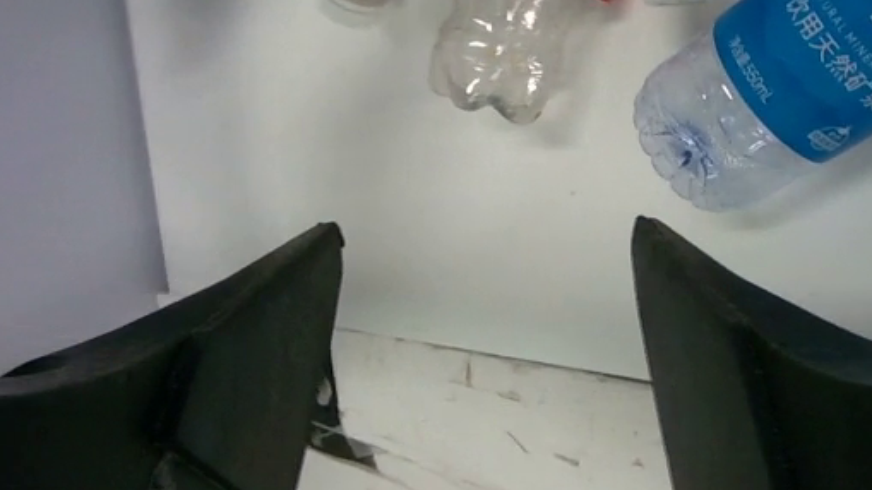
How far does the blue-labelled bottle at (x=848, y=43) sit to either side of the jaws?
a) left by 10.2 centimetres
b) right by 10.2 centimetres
b) right by 10.2 centimetres
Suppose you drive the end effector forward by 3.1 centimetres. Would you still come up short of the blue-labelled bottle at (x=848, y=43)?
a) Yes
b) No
a) Yes
